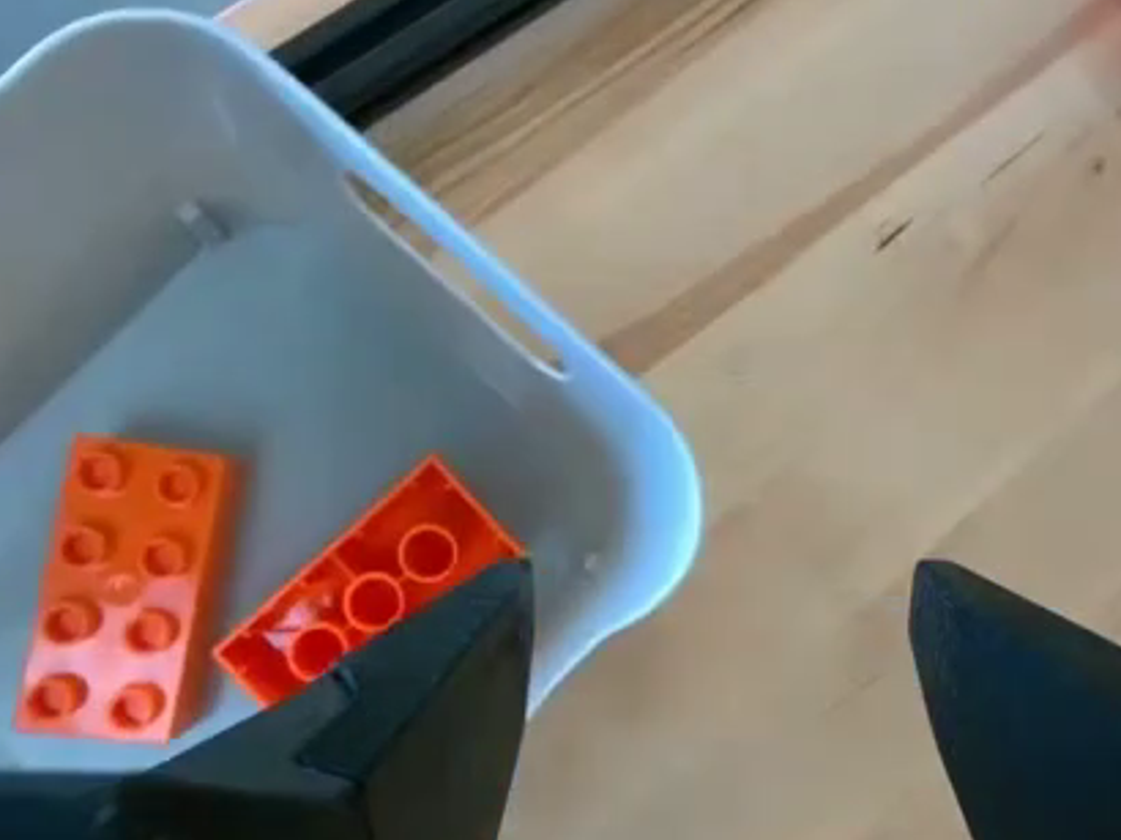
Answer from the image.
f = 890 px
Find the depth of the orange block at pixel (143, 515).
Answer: approximately 19.7 cm
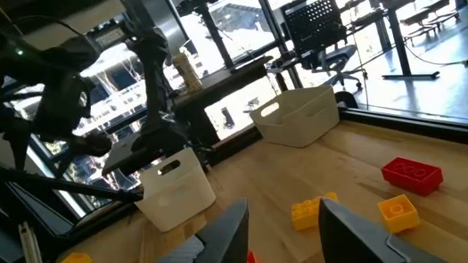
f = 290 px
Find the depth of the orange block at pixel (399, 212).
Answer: approximately 30.3 cm
